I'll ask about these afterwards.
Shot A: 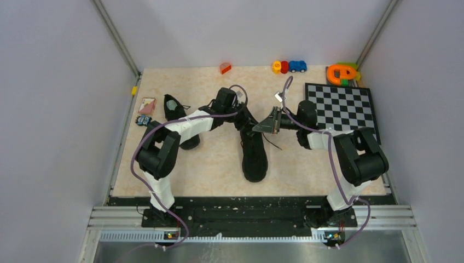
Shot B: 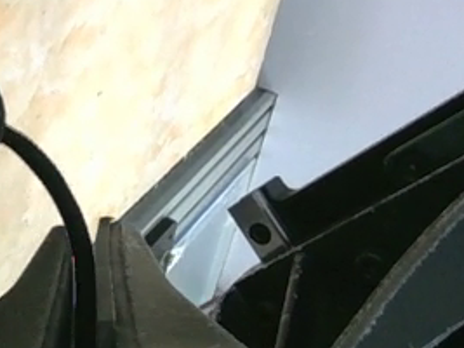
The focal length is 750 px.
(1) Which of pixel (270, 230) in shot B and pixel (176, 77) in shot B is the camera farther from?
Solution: pixel (176, 77) in shot B
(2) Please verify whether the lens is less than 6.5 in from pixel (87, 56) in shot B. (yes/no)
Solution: no
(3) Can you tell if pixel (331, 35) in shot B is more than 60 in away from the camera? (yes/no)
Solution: no
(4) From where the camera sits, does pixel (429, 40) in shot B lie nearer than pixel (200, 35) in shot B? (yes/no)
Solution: no
